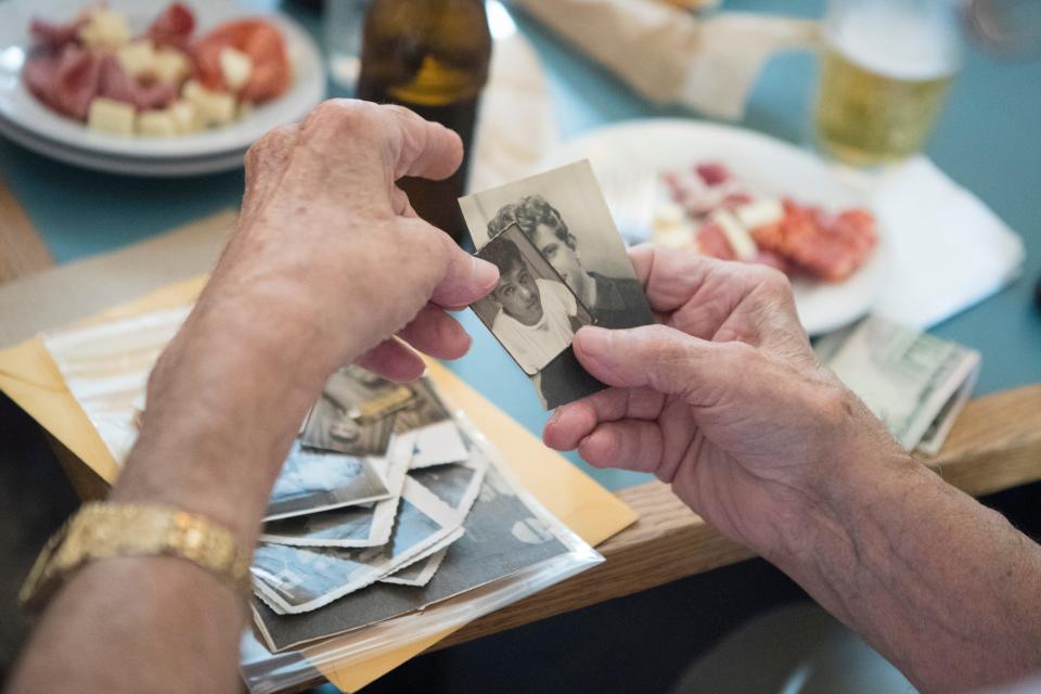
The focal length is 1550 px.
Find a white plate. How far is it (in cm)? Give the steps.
Pixel: (758, 174)
Edges: (602, 128), (882, 274)
Size in pixels = √((882 - 602)² + (274 - 128)²) = 316 px
Real size ≈ 18.3 cm
Distance = focal length · real size / size in pixels = 1550 · 18.3 / 316 = 89.8 cm
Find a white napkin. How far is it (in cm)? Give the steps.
Pixel: (938, 245)
Edges: (897, 167), (968, 306)
Size in pixels = √((968 - 897)² + (306 - 167)²) = 156 px
Real size ≈ 9.0 cm
Distance = focal length · real size / size in pixels = 1550 · 9.0 / 156 = 89.4 cm
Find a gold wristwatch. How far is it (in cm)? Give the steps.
Pixel: (136, 541)
Edges: (40, 552), (248, 548)
Size in pixels = √((248 - 40)² + (552 - 548)²) = 208 px
Real size ≈ 6.9 cm
Distance = focal length · real size / size in pixels = 1550 · 6.9 / 208 = 51.4 cm
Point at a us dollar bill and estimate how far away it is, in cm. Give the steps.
Pixel: (904, 376)
Edges: (829, 335), (959, 411)
Size in pixels = √((959 - 829)² + (411 - 335)²) = 151 px
Real size ≈ 7.6 cm
Distance = focal length · real size / size in pixels = 1550 · 7.6 / 151 = 78.0 cm
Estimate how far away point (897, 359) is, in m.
0.793
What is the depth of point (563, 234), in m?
0.673
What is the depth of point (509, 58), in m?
0.957
